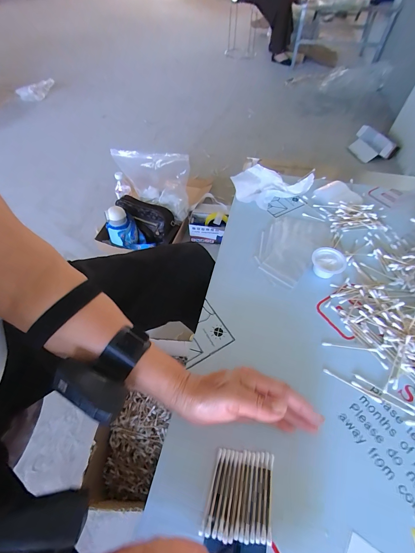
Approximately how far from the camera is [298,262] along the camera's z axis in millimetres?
444

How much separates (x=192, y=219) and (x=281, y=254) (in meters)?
0.67

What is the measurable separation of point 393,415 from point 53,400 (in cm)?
80.0

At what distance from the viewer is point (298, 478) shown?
27.3cm

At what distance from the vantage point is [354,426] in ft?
0.99

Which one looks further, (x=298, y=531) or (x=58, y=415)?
(x=58, y=415)

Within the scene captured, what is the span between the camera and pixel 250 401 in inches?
9.77

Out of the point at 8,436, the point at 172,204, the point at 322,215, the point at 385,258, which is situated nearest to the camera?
the point at 8,436

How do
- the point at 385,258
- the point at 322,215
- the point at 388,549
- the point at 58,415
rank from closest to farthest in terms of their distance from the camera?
1. the point at 388,549
2. the point at 385,258
3. the point at 322,215
4. the point at 58,415

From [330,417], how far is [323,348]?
8.6 centimetres

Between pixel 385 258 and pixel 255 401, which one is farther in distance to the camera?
pixel 385 258

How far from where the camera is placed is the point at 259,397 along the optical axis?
0.825 feet

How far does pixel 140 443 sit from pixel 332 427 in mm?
486

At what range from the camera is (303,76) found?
6.146ft

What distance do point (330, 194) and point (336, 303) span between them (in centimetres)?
26.3

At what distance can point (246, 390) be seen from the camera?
0.25 meters

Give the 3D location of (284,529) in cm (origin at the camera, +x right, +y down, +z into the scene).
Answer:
(7.7, 25.1, 25.0)

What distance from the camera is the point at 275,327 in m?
0.38

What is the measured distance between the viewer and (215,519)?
25.5 cm

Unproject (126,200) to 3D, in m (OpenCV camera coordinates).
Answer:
(-0.321, -0.302, 1.002)

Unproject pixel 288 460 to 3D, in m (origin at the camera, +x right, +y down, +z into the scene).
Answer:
(0.091, 0.206, 0.282)

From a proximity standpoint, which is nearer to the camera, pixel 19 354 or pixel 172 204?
pixel 19 354

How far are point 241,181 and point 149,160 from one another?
20.08 inches
